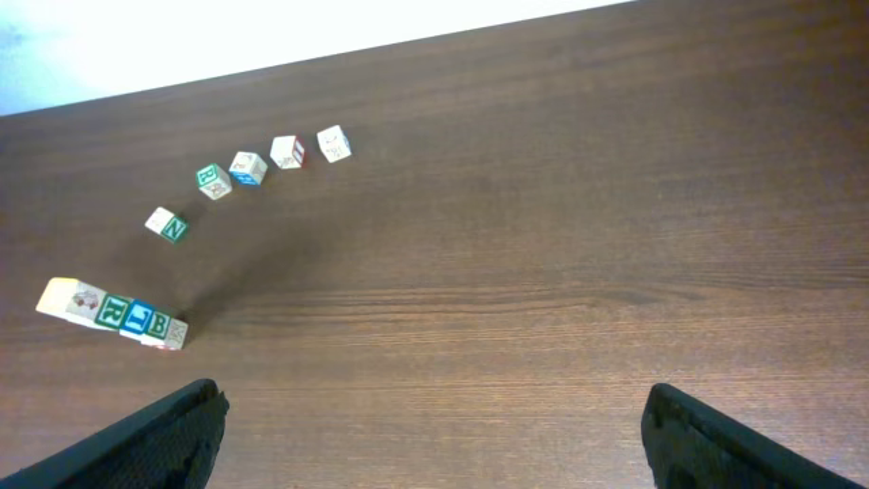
Would you say the plain pale cube near <71, 300> is less than 600 millimetres from the gripper's fingertips? (Y/N) Y
